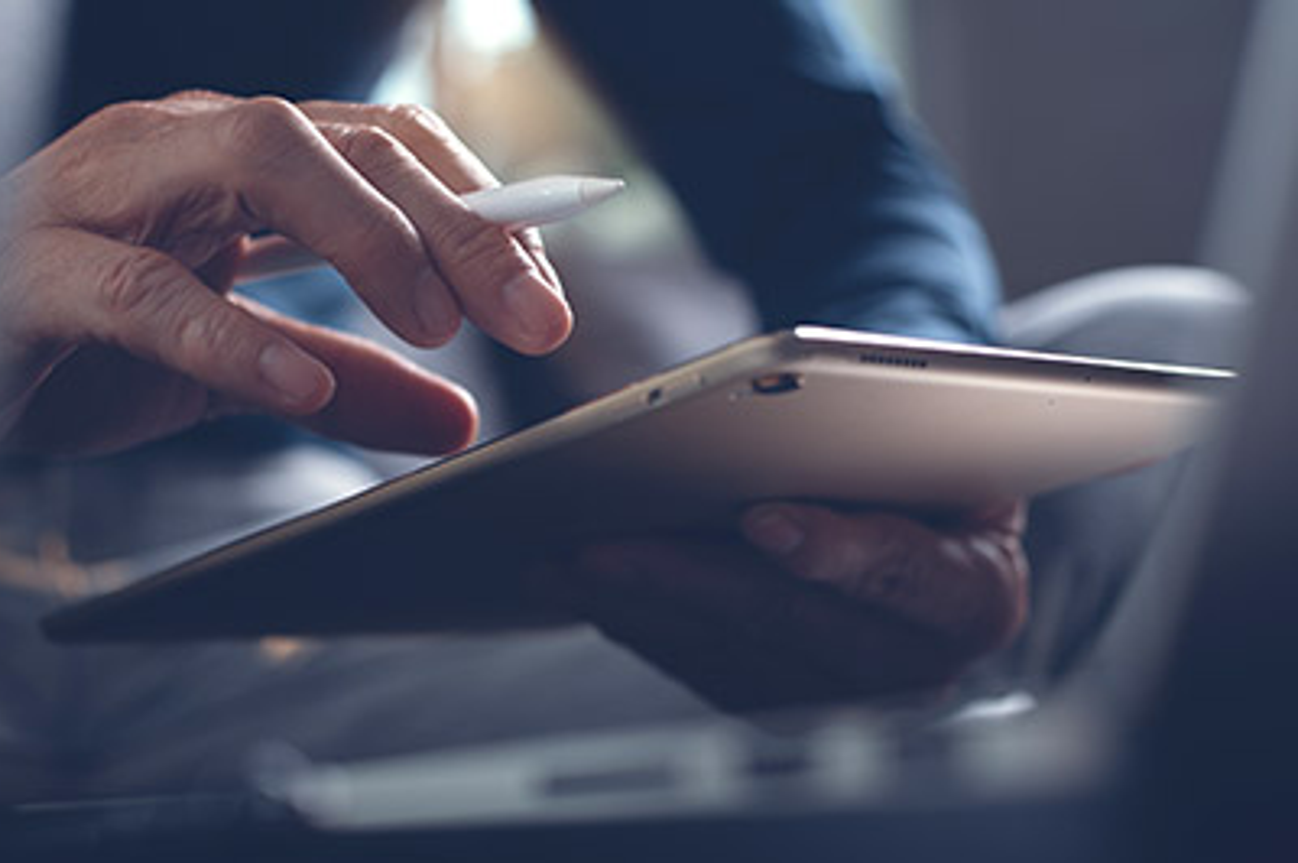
Which of the surface at (137, 228) and the surface at (919, 556) is the camera farther from? Tell me briefly.
=> The surface at (919, 556) is further away.
The surface at (89, 267) — depth (m)? Tell me briefly.
=> Close to 0.461 meters.
The tablet is how far from the camera (m)? Tell me briefly.
=> Depth: 0.483 meters.
Could you tell me how far apart the white stylus at pixel (481, 202) and the tablet at pixel (670, 485) really are (m)? Tell me briefly.
=> Looks like 0.088 meters.
Please tell me the depth of the white stylus as seen from the camera. [m] Tell me briefly.
=> Close to 0.471 meters.
Tell me how far into the scene the surface at (124, 186) sits, measured from the camera. [m] Tell me briefly.
=> Around 0.464 meters.
